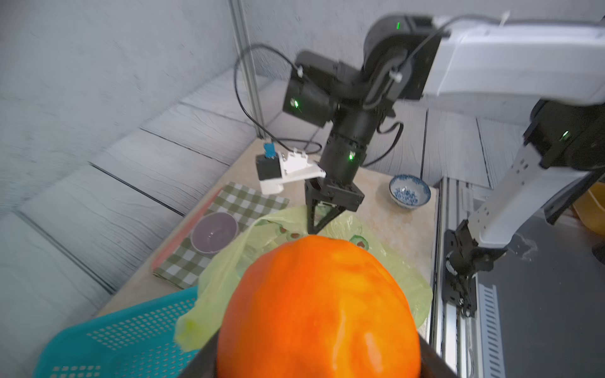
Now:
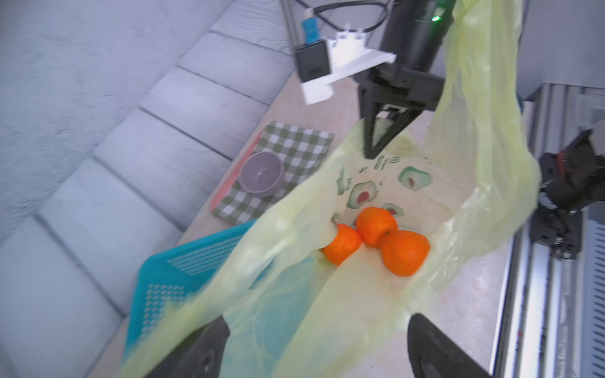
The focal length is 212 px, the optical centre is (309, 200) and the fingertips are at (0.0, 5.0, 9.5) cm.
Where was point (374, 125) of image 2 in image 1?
[314, 212]
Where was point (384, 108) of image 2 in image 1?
[320, 203]
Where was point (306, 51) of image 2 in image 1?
[264, 163]
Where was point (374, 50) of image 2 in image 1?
[313, 166]
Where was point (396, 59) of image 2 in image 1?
[326, 176]
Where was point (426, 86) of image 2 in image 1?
[344, 196]
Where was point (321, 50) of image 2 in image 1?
[275, 163]
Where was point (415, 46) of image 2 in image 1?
[339, 170]
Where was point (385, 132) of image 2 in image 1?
[324, 215]
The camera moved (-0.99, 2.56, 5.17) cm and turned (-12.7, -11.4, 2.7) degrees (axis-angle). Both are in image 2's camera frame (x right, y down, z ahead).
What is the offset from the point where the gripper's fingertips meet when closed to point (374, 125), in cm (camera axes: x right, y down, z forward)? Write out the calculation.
Match in image 1: (314, 212)
Lens distortion: small, but non-square pixels can throw off triangulation
Estimated depth ≈ 24.1 cm
Right of the camera ≈ 7.3 cm
Down from the camera ≈ -8.0 cm
From the fingertips = (right, down, depth) - fingertips = (7.3, -8.0, 24.1) - (0.0, 5.0, 9.5) = (7.3, -13.0, 14.6) cm
Between the fingers? no
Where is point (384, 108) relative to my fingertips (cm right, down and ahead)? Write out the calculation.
Match in image 1: (320, 203)
Lens distortion: small, but non-square pixels can throw off triangulation
Estimated depth ≈ 22.5 cm
Right of the camera ≈ 8.0 cm
Down from the camera ≈ -9.1 cm
From the fingertips = (right, down, depth) - fingertips = (8.0, -9.1, 22.5) - (0.0, 5.0, 9.5) = (8.0, -14.1, 13.0) cm
Between the fingers? no
